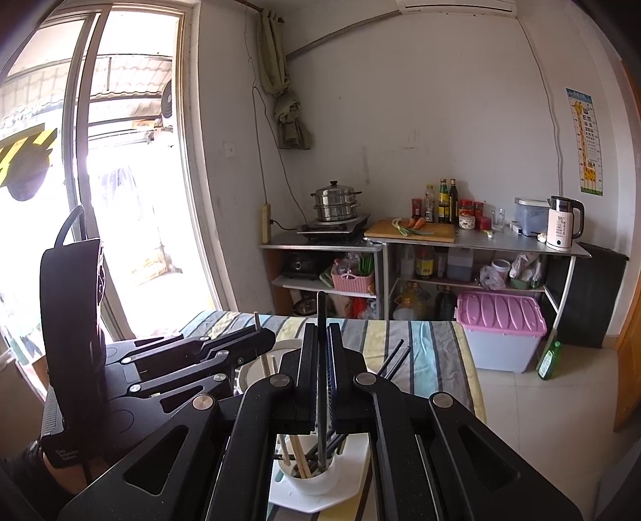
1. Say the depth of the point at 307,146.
Approx. 1.56 meters
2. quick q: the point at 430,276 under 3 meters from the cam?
Yes
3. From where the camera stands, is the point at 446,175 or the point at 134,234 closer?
The point at 446,175
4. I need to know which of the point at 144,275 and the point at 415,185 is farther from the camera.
The point at 144,275
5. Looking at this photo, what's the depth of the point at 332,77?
Approx. 1.30 meters
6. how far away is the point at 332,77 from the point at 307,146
Approx. 0.55 meters
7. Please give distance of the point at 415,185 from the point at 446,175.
Approx. 0.21 meters
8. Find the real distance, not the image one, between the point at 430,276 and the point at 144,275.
Approx. 3.54 meters
